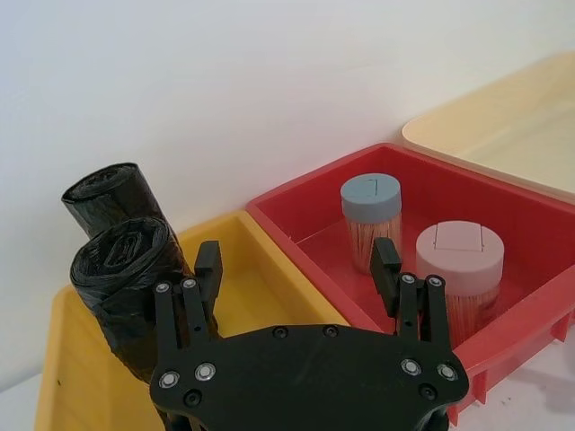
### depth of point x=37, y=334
Its depth is about 31.3 cm.

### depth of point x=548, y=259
Its depth is about 26.8 cm.

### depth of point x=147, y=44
Its depth is about 27.4 cm.

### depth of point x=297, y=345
Its depth is about 10.9 cm.

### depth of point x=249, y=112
Its depth is about 33.1 cm.

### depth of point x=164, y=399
Its depth is about 9.6 cm.

